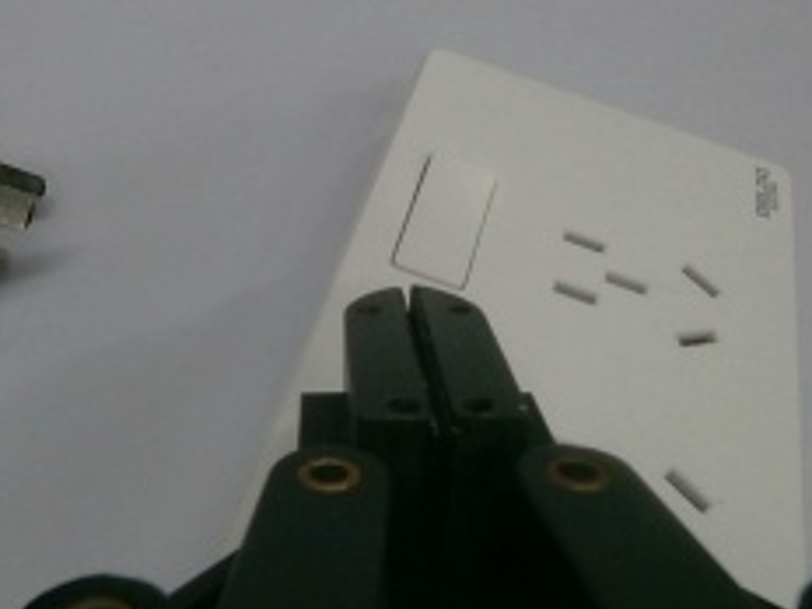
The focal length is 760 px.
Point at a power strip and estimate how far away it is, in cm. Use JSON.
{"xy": [554, 208], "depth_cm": 14.8}
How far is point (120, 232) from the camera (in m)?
0.16
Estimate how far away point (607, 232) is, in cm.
14.6
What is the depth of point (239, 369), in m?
0.15
